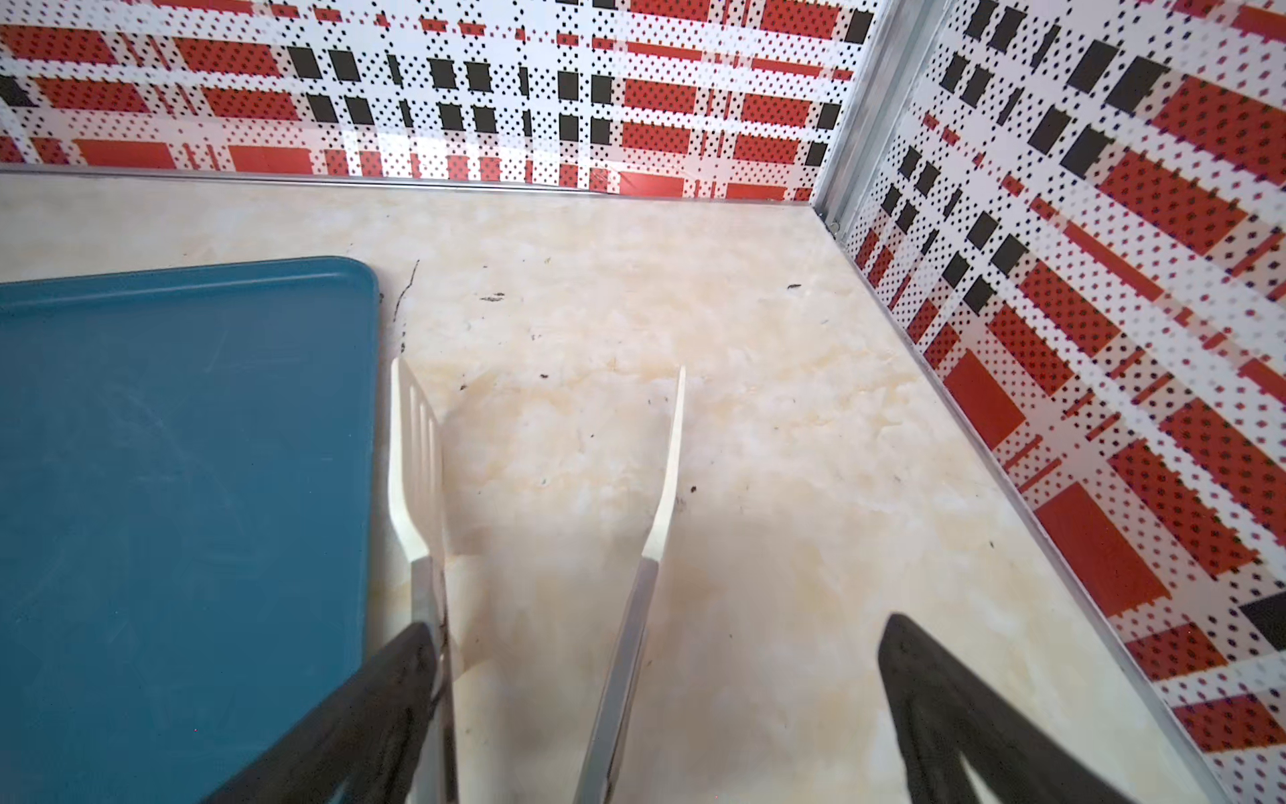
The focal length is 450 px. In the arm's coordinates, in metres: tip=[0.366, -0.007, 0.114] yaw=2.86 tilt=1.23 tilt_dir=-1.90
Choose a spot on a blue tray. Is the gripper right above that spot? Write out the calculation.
Blue tray: pixel (189, 383)
Spot straight below the gripper: (614, 738)
Gap right in the picture ~ -0.229 m
Gap up in the picture ~ 0.141 m
Picture right, in the arm's axes = (cos(yaw), sin(yaw)) = (cos(2.86), sin(2.86)) = (-0.961, 0.278)
Picture up, in the arm's axes = (-sin(yaw), cos(yaw)) = (-0.278, -0.961)
Move = gap right * picture right + gap up * picture up = -0.229 * (-0.961, 0.278) + 0.141 * (-0.278, -0.961) = (0.181, -0.199) m
Goal = tip + move = (0.366, -0.007) + (0.181, -0.199) = (0.547, -0.206) m
Distance to move = sqrt(0.181**2 + (-0.199)**2) = 0.269 m
Lined up (within 0.02 m)? 0.269 >= 0.02, so no
